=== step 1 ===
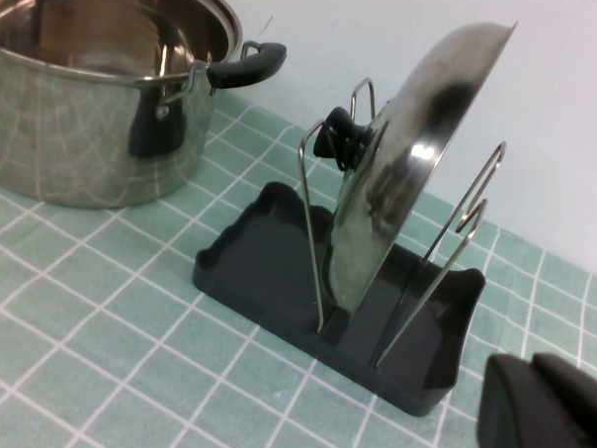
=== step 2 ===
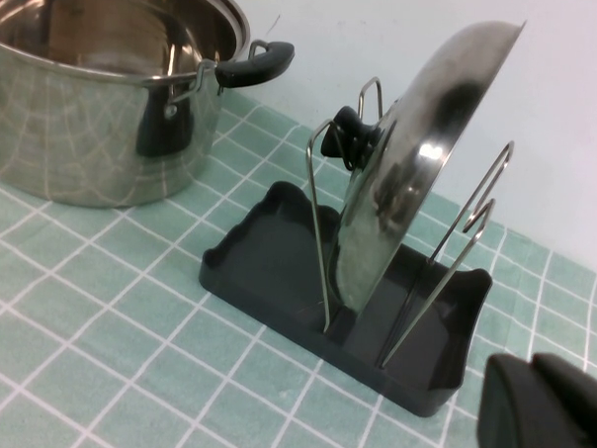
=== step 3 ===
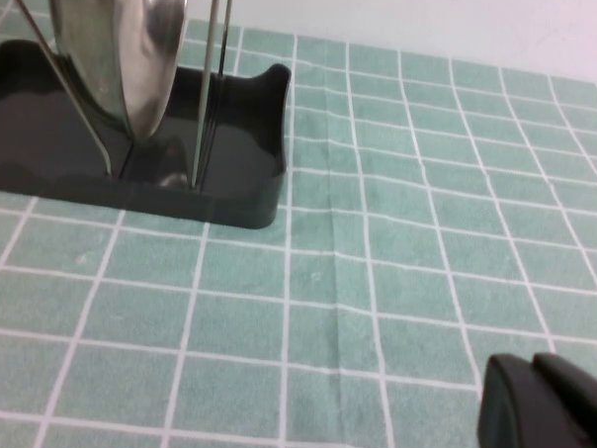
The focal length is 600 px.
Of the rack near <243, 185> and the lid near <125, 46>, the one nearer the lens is the lid.
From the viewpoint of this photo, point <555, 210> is 0.430 meters away.
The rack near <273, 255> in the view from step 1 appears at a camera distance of 0.501 meters.
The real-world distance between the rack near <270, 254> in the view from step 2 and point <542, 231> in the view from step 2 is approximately 0.291 meters.
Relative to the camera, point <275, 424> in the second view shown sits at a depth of 0.383 meters.
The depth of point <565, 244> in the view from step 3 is 0.403 meters.
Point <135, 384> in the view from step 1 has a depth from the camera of 0.376 meters.
